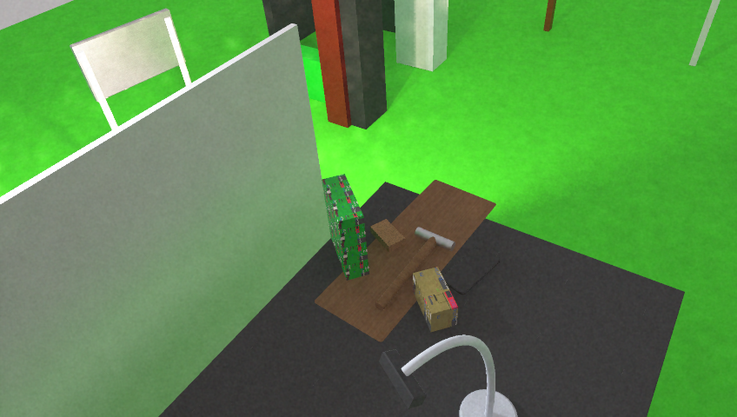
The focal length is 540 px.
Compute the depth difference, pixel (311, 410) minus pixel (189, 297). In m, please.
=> roughly -0.38 meters
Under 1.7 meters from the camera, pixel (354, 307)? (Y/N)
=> Y
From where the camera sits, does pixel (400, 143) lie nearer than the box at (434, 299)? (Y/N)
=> N
